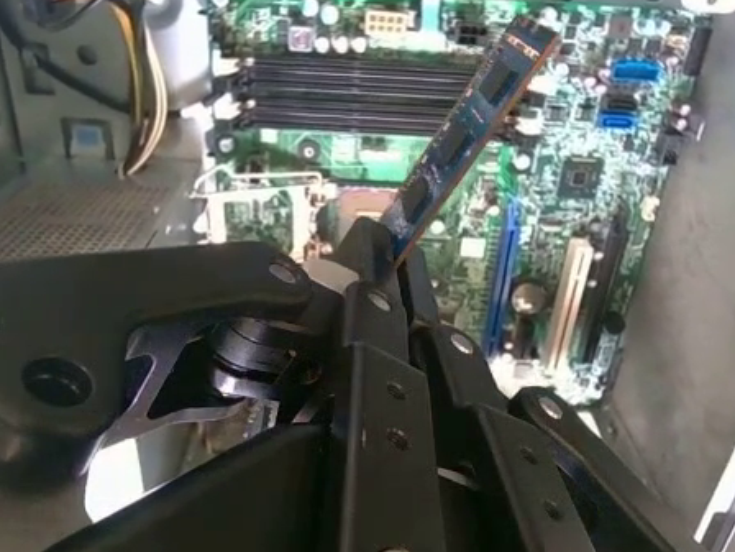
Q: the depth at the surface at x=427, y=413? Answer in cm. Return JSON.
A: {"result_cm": 9.1}
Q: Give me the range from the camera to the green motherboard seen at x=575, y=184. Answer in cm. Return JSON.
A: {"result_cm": 35.4}
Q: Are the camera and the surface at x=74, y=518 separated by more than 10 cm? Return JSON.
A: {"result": false}
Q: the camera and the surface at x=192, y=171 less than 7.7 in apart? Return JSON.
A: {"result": false}
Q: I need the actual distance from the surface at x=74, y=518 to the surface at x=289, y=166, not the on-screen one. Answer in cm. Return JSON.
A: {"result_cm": 29.5}
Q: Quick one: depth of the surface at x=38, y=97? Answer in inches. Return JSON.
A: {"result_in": 13.3}
